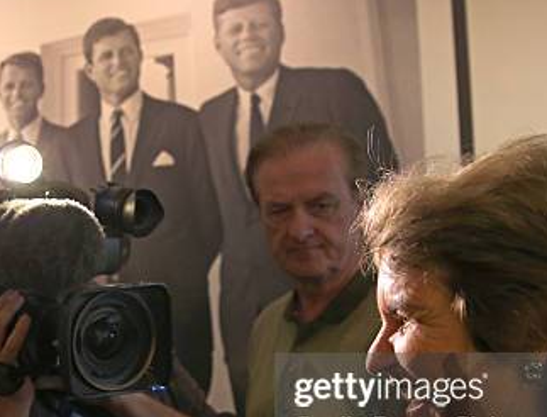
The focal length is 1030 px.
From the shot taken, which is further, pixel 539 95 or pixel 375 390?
pixel 539 95

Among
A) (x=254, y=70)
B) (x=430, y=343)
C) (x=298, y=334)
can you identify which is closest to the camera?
(x=430, y=343)

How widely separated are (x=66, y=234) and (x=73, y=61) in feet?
1.99

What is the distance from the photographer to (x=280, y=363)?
147 centimetres

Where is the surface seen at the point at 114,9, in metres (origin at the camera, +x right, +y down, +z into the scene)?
(-0.27, -0.34, 1.76)

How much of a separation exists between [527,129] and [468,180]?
17.0 inches

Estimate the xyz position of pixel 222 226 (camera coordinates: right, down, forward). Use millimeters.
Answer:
(-81, 28, 1638)

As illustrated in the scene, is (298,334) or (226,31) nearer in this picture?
(298,334)

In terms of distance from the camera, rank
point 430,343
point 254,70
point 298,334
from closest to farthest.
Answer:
1. point 430,343
2. point 298,334
3. point 254,70

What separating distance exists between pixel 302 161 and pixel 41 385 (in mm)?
562

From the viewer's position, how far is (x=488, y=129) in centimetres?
162

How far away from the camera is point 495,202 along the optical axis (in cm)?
112

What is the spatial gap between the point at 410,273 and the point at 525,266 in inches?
5.3

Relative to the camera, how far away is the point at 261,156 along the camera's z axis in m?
1.60

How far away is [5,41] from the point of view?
1.74 meters

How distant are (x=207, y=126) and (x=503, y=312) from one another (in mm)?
709

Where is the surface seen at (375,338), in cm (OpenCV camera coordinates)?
(12, 16, 126)

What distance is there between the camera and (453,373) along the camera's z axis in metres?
1.18

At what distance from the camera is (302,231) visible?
150 cm

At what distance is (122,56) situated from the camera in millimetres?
1740

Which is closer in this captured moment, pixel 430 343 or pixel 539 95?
pixel 430 343

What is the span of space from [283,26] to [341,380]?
0.68 m

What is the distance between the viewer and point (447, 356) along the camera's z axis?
1169 millimetres
